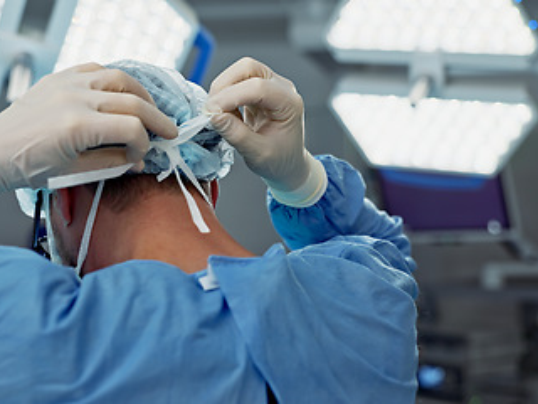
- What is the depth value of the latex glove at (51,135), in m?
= 1.094
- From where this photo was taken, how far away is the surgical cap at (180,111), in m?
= 1.202
